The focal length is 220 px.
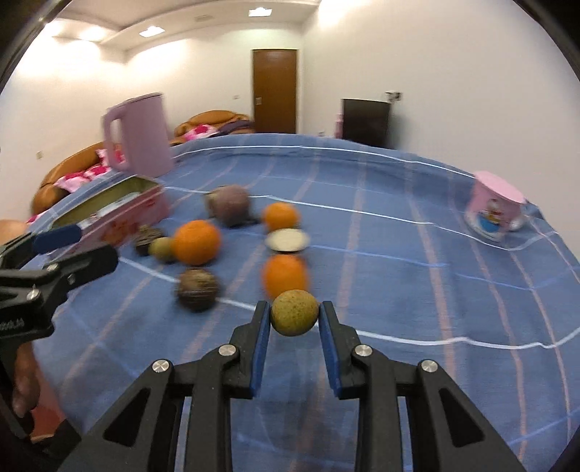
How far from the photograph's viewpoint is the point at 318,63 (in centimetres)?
247.5

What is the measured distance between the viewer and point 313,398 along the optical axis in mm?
110

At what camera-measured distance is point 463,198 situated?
32.0 centimetres

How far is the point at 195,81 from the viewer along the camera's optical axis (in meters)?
2.985

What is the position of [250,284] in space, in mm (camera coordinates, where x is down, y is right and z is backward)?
(29, -36, -187)

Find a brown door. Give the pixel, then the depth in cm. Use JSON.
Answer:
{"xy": [275, 90], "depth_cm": 349.6}

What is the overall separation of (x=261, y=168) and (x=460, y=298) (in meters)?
0.398

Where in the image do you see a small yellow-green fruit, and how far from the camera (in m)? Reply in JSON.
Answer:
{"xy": [294, 313], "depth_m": 0.106}

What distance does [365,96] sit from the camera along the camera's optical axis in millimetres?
1667

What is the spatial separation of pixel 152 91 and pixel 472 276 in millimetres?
4979

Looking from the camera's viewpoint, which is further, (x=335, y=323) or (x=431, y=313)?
(x=431, y=313)

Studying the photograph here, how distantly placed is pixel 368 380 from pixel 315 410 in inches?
2.73

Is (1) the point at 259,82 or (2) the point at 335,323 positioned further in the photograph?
(1) the point at 259,82

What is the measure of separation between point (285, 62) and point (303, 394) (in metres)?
4.771

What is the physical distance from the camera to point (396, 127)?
54.48 inches

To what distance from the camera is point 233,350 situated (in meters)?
0.073

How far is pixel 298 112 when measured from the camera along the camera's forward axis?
3.861m

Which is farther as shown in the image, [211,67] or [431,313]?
[211,67]

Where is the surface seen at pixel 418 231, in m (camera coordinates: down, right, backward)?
(-0.023, 0.160, -0.251)
